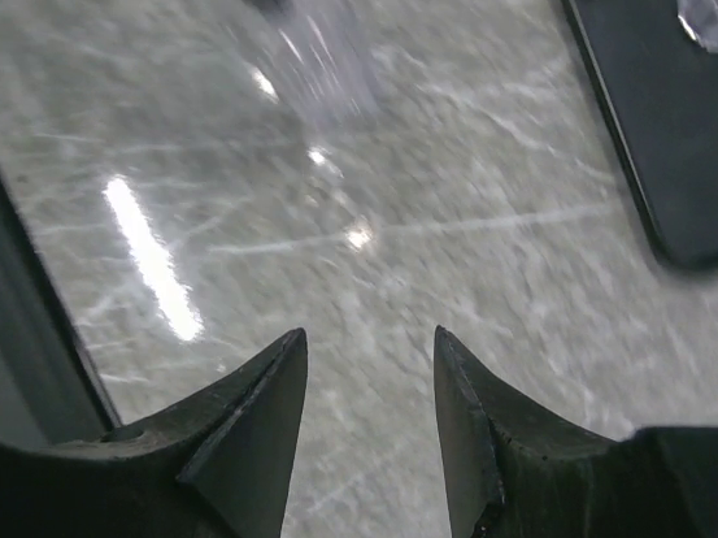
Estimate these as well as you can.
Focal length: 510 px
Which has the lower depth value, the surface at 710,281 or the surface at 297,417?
The surface at 297,417
